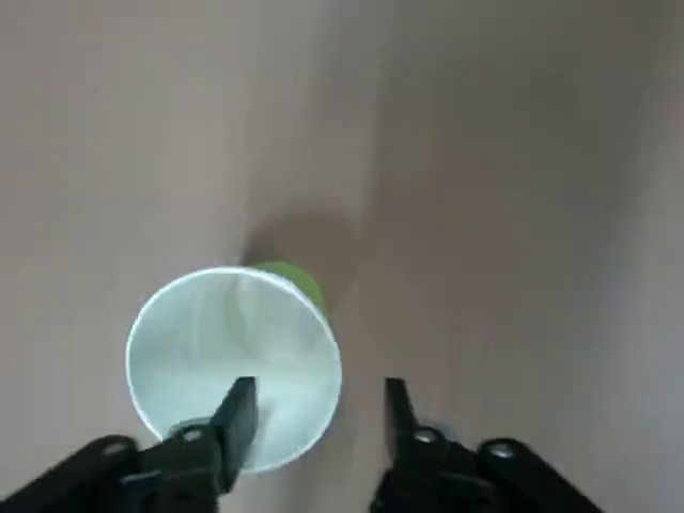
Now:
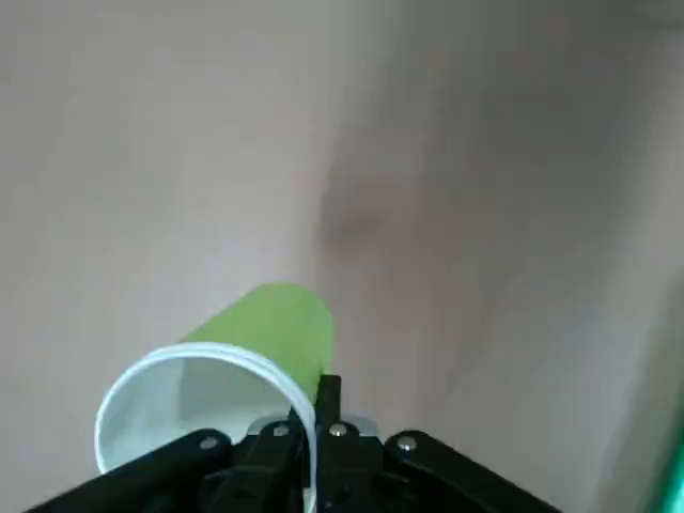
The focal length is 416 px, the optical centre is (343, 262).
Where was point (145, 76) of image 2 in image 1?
[182, 76]
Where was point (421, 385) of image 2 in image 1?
[594, 473]
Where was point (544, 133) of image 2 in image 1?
out of view
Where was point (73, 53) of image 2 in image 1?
[77, 54]
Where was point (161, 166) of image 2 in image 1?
[212, 201]
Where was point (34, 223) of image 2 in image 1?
[39, 297]
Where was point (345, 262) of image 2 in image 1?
[481, 313]
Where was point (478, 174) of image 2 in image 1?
[664, 174]
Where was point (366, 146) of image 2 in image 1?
[503, 149]
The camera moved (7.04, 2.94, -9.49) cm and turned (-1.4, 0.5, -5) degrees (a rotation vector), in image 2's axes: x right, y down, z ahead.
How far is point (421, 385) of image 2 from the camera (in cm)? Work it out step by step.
Match in image 1: (594, 473)
Lens distortion: small
With the camera's turn undone = (594, 473) rotated by (1.4, -0.5, 5) degrees = (567, 480)
Parallax in x = 567 - 421 = 146 px
Pixels from centre = 567 - 343 = 224 px
Depth = (focal length * move right - pixels from centre * move ahead) / parallax = (416 * 7.04 - 224 * (-9.49)) / 146 = (2928.64 - (-2125.76)) / 146 = 5054.4 / 146 = 34.6 cm
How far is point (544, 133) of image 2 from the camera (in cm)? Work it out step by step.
Match in image 1: out of view, so can't triangulate
Estimated depth: about 30.8 cm
